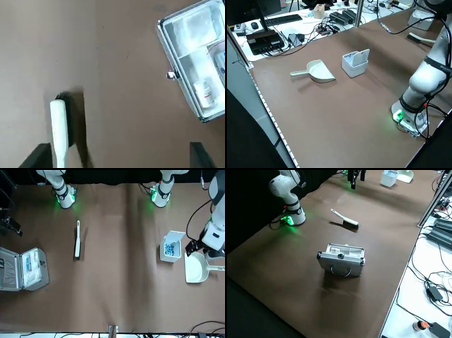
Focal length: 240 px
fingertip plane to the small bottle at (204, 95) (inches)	14.6
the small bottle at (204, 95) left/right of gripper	right
